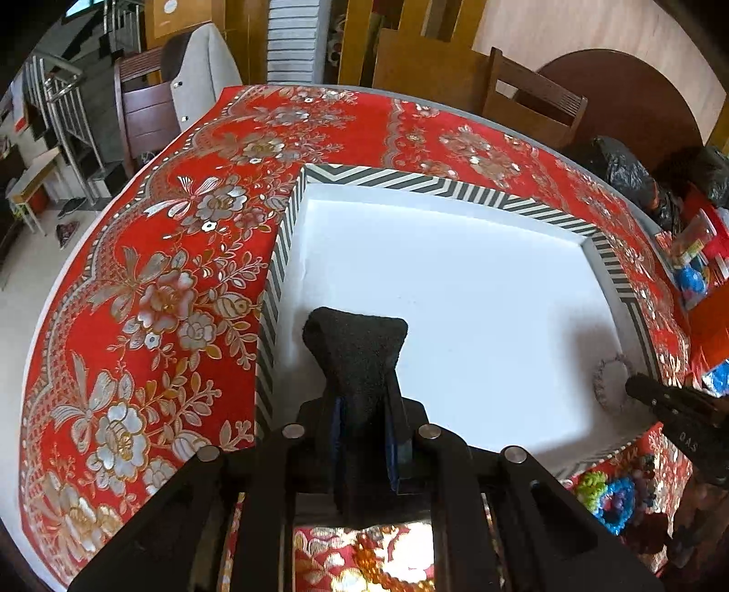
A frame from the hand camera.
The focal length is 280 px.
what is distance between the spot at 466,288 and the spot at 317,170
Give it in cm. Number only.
14.3
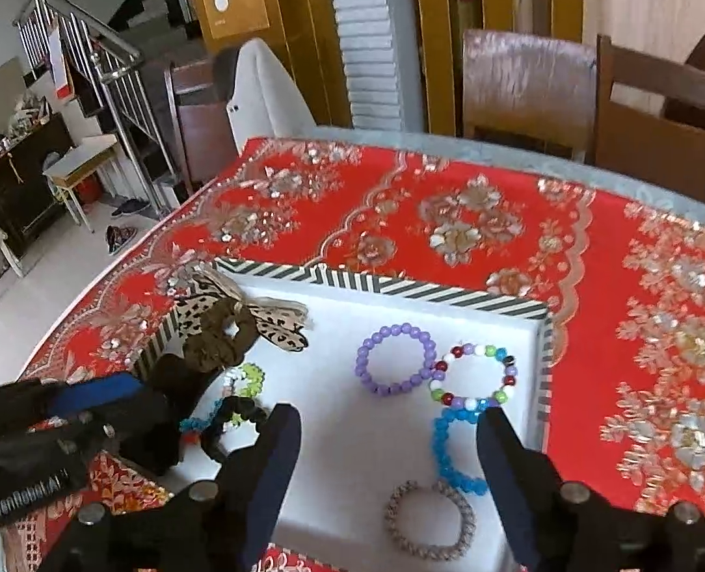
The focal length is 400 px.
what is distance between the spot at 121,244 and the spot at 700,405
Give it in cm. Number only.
251.5
